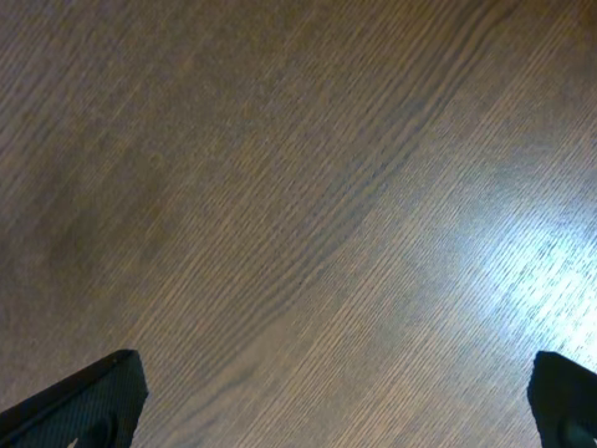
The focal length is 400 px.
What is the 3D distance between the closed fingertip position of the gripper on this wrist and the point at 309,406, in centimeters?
16.9

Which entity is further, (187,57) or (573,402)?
(187,57)

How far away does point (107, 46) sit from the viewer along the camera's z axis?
0.23m

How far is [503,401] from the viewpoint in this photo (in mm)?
246

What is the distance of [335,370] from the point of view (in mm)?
244

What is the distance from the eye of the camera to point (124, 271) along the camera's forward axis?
9.51 inches

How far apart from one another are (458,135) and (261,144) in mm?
118

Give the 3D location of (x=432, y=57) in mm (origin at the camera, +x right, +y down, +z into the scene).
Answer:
(80, -100, 235)

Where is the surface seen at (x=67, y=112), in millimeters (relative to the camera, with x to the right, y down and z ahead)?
(-129, -63, 236)

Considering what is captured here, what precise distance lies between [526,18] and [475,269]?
0.517 ft

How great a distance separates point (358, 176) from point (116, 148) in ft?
0.46

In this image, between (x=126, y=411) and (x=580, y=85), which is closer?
(x=126, y=411)

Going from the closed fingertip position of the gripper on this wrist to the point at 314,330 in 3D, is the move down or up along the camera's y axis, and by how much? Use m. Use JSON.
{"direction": "down", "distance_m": 0.029}

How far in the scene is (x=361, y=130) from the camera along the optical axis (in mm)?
237

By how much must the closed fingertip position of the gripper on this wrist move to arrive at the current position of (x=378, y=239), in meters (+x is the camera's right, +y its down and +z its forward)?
(0.041, -0.025, 0.145)

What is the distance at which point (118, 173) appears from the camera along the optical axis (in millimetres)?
238

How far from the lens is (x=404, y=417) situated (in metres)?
0.25

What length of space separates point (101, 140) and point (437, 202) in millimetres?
198

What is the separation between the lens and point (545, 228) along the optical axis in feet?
0.79

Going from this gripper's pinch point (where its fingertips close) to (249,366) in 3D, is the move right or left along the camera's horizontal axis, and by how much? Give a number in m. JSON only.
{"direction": "left", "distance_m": 0.037}

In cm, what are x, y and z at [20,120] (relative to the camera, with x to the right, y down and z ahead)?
(-15.4, -5.8, 23.6)

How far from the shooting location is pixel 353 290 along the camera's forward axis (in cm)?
24.2

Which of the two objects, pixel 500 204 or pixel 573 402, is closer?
pixel 573 402

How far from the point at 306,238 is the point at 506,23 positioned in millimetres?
179

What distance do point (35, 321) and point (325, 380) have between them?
171mm
